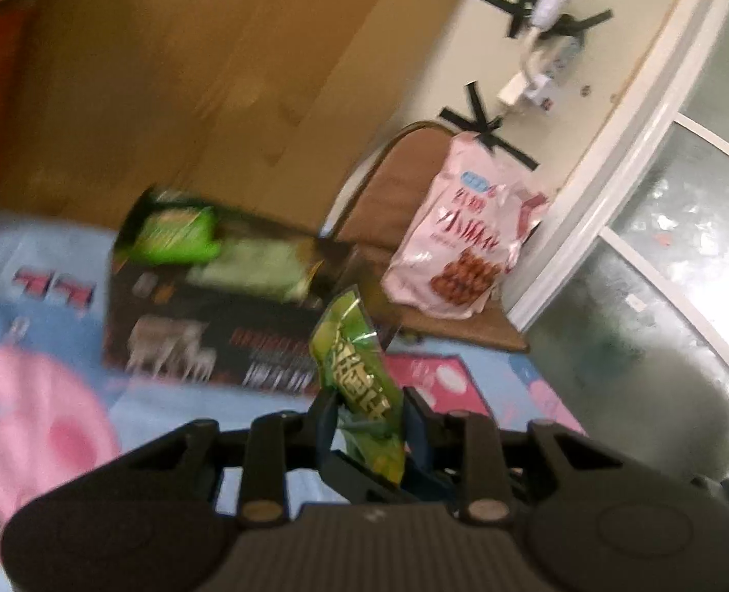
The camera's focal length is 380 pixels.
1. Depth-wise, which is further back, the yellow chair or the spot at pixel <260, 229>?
not found
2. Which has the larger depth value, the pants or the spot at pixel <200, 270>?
not in view
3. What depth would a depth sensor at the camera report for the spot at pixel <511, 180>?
roughly 43.9cm
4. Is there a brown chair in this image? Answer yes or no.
yes
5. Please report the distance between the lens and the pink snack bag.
roughly 44.9cm
